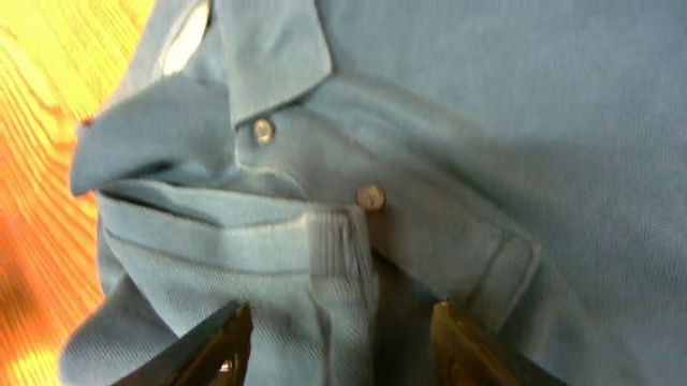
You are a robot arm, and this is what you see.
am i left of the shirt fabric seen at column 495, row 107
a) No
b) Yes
b) Yes
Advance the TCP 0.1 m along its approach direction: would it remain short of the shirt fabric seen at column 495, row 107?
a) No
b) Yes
a) No
